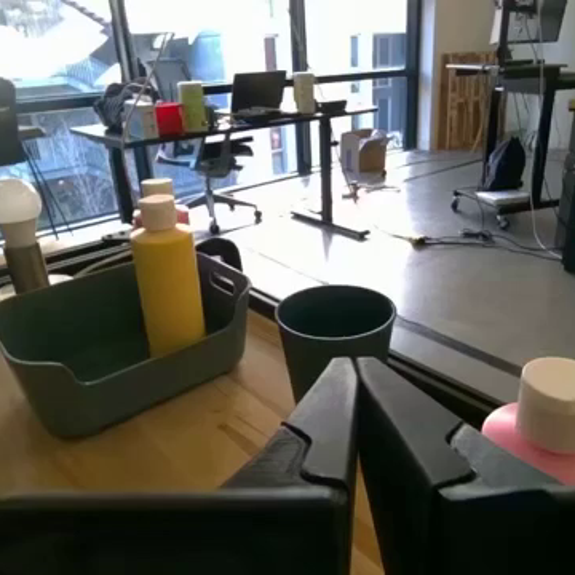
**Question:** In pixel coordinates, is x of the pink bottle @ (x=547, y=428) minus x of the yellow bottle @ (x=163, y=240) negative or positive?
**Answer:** Positive.

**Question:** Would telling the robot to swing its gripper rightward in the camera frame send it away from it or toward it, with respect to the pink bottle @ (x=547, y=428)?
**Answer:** Toward it.

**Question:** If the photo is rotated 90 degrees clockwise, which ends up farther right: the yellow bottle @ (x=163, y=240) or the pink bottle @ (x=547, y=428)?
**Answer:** The yellow bottle.

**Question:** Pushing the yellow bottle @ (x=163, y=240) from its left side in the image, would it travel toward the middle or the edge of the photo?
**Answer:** The middle.

